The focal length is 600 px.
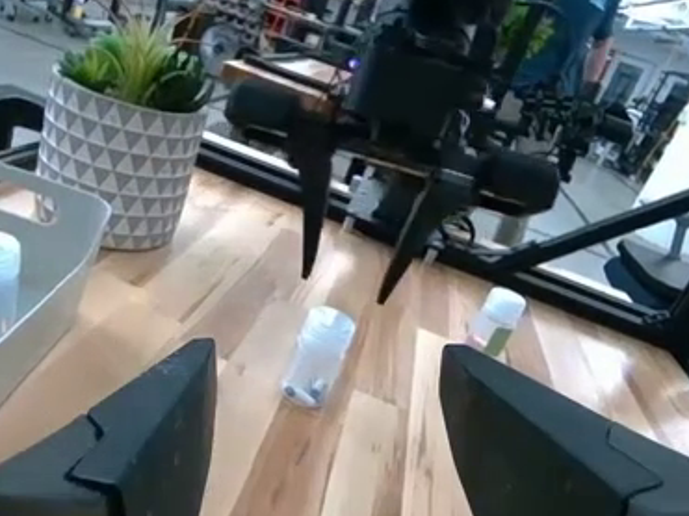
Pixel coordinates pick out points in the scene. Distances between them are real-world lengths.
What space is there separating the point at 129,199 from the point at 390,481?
30.3cm

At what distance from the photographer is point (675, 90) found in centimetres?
409.2

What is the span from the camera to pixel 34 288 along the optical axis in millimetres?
396

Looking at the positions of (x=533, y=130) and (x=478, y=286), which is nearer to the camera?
(x=478, y=286)

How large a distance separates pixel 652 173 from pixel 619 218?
375.8 centimetres

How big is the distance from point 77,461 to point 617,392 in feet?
2.07

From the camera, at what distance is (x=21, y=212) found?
49.2 centimetres

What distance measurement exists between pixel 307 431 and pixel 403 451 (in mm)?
67

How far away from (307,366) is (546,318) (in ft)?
1.38

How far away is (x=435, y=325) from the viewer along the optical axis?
0.60m

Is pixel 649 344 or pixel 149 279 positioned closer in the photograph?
pixel 149 279

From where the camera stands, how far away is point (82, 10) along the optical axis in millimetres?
4567

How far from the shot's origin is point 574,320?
2.465 feet

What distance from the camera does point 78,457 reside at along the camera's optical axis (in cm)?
6.2

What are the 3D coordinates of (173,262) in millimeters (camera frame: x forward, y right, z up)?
(522, -152, -4)

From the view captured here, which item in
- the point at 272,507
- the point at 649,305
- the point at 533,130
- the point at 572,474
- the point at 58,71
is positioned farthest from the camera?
the point at 533,130

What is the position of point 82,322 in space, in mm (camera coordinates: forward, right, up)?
(399, -182, -44)

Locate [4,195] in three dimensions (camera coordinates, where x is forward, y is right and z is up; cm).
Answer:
(49.0, -29.3, 5.4)

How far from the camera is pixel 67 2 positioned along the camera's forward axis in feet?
14.96

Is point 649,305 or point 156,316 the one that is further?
point 649,305

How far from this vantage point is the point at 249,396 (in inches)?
15.47

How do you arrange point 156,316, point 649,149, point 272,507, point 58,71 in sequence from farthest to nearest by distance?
point 649,149 > point 58,71 > point 156,316 > point 272,507
